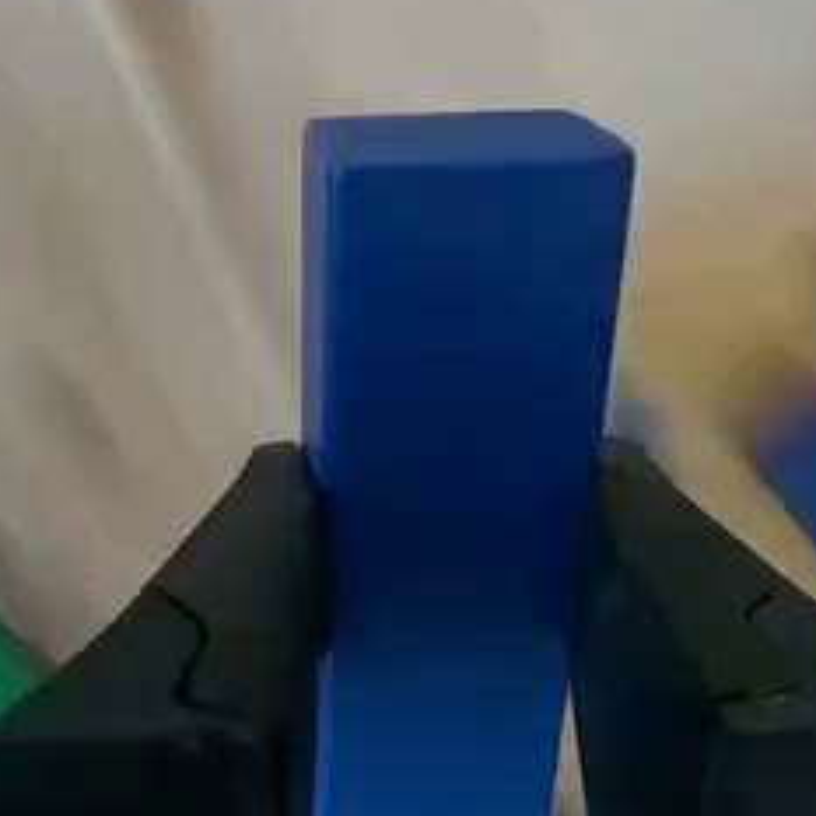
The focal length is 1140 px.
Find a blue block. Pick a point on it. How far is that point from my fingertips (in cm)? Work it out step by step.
Where the fingertips would meet: pixel (420, 509), depth ≈ 11.0 cm
Blue block: pixel (467, 208), depth ≈ 8.3 cm
Forward = object depth − fingertip depth = 8.3 − 11.0 = -2.7 cm
Right of the fingertips ≈ 0.1 cm
Down from the fingertips ≈ -2.7 cm
Straight-line distance = √(forward² + right² + down²) = √((-2.7)² + 0.1² + (-2.7)²) = 3.8 cm
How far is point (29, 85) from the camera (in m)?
0.254
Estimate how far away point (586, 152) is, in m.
0.084
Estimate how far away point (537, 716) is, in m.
0.079
